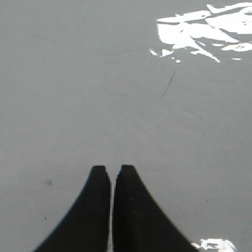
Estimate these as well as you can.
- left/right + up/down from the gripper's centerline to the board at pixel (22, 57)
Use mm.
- left 53 millimetres, up 9 millimetres
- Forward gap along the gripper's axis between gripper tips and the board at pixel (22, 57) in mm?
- 123 millimetres
